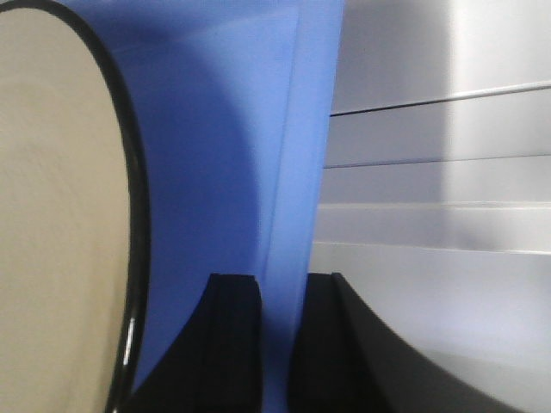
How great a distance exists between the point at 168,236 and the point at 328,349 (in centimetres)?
10.8

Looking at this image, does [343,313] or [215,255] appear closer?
[343,313]

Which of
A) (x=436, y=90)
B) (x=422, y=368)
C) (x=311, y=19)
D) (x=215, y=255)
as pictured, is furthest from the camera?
(x=436, y=90)

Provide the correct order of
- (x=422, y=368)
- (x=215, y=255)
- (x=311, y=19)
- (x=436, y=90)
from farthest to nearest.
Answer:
(x=436, y=90) → (x=215, y=255) → (x=311, y=19) → (x=422, y=368)

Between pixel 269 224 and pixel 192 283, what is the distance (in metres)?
0.058

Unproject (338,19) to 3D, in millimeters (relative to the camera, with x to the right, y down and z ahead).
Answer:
(17, -48, 117)

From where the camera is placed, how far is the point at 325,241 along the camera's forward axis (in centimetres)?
29.1

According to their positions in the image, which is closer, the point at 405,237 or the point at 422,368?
the point at 422,368

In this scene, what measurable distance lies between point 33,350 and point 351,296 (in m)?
0.121

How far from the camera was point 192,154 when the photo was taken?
0.569 feet

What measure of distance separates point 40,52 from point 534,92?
0.772 ft

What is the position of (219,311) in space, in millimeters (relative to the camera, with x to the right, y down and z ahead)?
(-12, 25, 88)

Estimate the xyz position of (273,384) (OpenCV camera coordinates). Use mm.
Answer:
(0, 39, 86)

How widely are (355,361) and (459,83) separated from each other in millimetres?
221

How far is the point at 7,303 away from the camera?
165 mm

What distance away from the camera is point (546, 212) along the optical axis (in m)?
0.224

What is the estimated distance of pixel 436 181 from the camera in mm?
252

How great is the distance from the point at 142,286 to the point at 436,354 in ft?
0.725

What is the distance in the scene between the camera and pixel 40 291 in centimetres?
15.7

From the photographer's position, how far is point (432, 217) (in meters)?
0.253

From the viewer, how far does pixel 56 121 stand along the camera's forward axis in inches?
6.14

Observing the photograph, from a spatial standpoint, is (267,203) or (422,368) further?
(267,203)

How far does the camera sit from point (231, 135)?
0.510 feet
